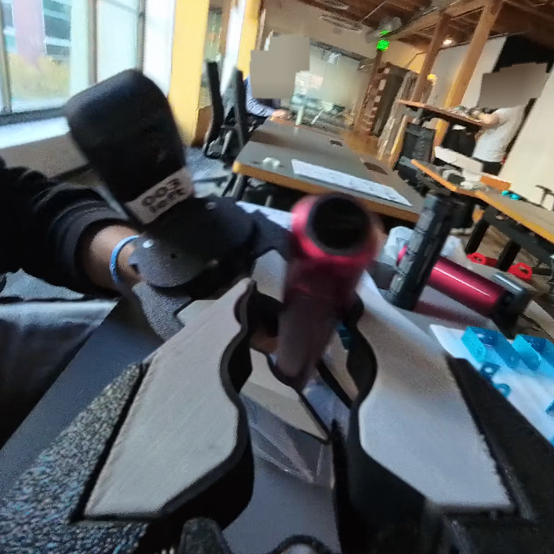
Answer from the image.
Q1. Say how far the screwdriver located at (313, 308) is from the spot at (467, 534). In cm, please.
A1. About 6.2 cm.

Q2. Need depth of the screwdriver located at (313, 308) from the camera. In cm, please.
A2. About 10.4 cm.

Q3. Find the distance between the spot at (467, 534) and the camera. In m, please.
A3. About 0.052 m.

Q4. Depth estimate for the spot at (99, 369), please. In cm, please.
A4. About 35.2 cm.

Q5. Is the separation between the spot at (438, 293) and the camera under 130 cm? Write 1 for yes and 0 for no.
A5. 1

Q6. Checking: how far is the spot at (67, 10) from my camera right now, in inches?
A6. About 126.9 in.

